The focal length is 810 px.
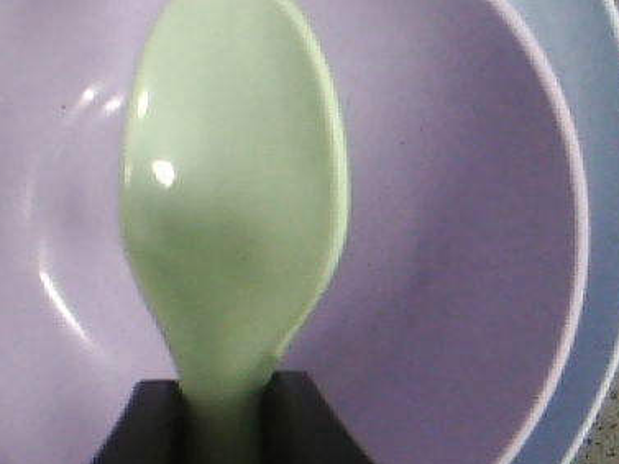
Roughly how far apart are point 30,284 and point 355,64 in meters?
0.09

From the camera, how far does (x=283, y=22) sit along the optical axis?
0.12m

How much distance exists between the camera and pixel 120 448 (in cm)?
9.2

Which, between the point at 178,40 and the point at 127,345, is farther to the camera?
the point at 127,345

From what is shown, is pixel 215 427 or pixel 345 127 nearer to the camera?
pixel 215 427

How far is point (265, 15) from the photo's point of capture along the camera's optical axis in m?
0.12

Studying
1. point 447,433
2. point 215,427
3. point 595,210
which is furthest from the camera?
point 595,210

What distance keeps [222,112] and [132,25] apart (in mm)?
71

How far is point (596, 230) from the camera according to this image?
0.22 meters

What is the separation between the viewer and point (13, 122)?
16.7 centimetres

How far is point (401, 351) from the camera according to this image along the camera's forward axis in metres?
0.19

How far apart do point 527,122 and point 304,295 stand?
7.9cm

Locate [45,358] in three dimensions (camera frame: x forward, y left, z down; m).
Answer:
(0.177, 0.059, 0.028)

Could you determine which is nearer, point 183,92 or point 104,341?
point 183,92

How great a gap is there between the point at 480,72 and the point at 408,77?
0.059 ft

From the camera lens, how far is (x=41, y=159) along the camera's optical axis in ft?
0.59

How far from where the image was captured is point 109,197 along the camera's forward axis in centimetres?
18.7

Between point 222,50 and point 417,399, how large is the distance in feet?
0.32

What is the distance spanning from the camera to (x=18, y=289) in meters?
0.18

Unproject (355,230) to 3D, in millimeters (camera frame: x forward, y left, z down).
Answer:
(204, -11, 0)

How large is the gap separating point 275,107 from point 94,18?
0.07 m

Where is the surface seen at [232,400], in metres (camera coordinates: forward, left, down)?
(0.111, 0.010, 0.023)

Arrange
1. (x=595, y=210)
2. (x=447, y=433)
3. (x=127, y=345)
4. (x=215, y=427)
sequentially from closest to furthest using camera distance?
1. (x=215, y=427)
2. (x=447, y=433)
3. (x=127, y=345)
4. (x=595, y=210)
